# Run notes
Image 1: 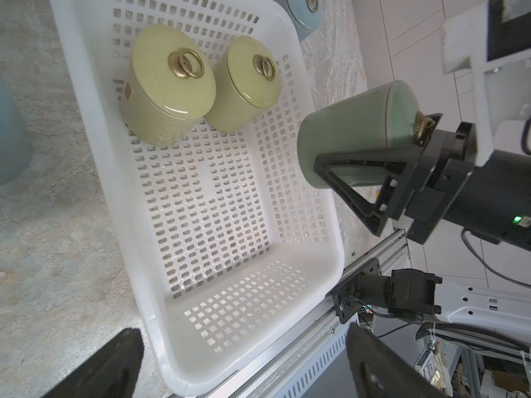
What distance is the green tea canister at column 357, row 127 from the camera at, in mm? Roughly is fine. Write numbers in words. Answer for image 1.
two hundred four millimetres
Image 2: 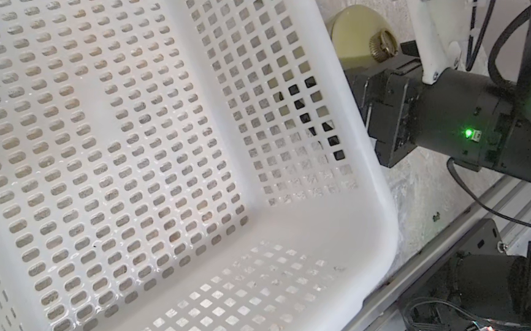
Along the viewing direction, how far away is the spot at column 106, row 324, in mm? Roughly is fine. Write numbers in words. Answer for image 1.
two hundred fifteen millimetres
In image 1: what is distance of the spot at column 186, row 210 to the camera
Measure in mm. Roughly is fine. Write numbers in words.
two hundred eighty-two millimetres
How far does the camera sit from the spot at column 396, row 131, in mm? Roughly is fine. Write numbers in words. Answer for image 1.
one hundred eighty-seven millimetres
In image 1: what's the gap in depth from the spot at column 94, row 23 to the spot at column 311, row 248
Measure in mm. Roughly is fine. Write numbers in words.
one hundred fifty-one millimetres
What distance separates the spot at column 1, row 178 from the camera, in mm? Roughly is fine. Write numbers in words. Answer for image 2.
two hundred thirty-seven millimetres
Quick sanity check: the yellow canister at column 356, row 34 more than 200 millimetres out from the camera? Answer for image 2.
yes
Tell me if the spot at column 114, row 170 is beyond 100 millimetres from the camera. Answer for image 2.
yes
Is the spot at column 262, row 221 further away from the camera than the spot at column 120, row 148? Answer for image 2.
yes
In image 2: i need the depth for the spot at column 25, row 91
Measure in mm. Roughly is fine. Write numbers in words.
two hundred forty-seven millimetres
